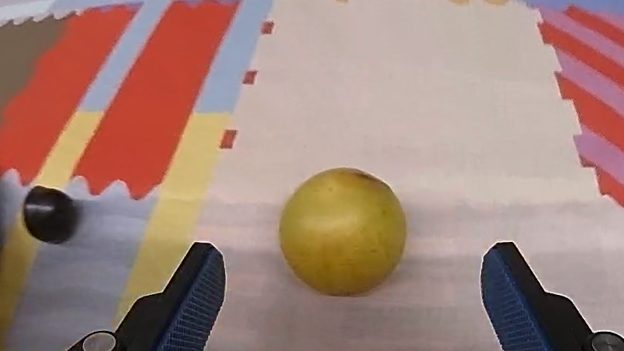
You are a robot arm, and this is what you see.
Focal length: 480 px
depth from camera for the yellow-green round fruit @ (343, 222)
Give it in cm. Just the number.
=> 16.0
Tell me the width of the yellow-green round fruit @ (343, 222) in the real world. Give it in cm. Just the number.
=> 4.6
